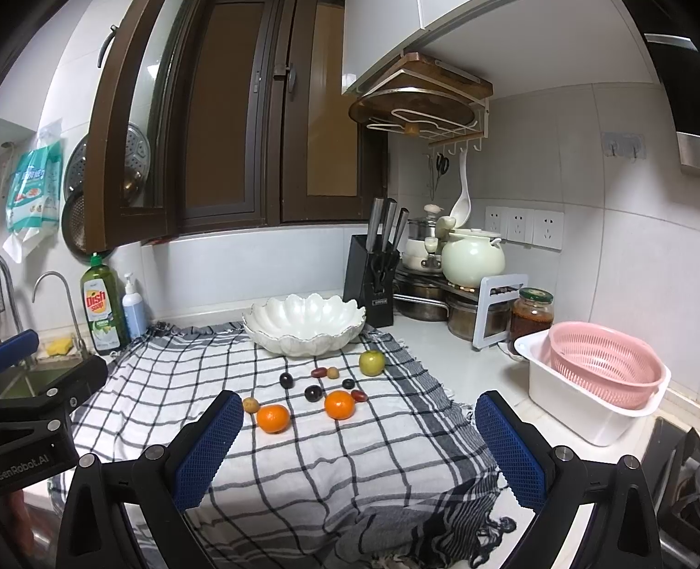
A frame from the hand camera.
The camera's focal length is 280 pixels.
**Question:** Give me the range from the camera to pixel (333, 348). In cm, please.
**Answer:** 55.9 cm

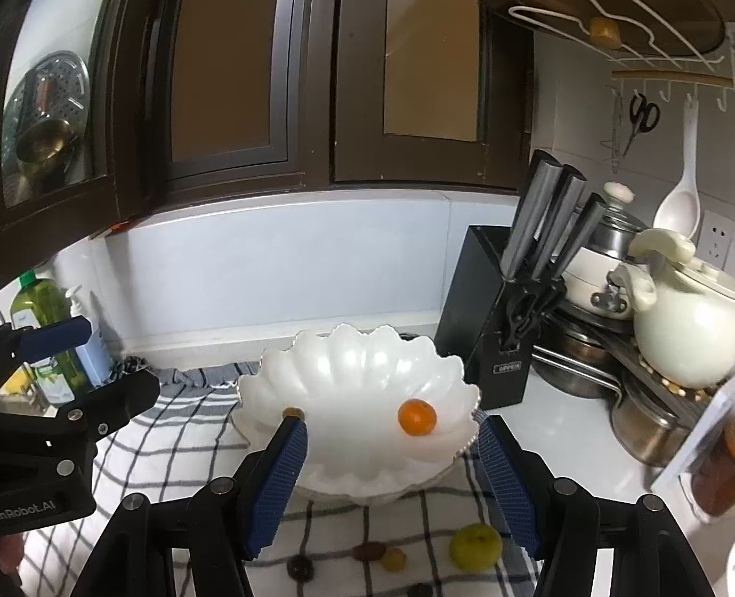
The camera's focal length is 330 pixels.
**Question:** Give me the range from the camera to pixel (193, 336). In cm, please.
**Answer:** 49.5 cm

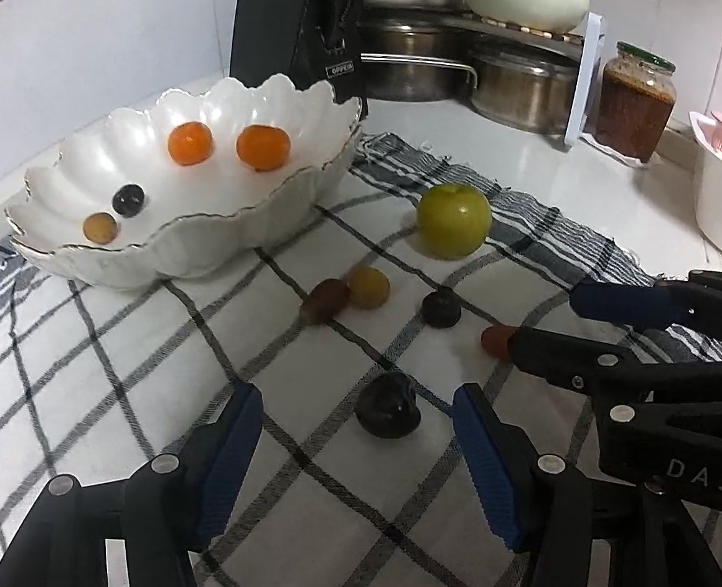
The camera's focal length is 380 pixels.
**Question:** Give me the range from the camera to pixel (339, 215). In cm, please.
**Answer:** 27.5 cm

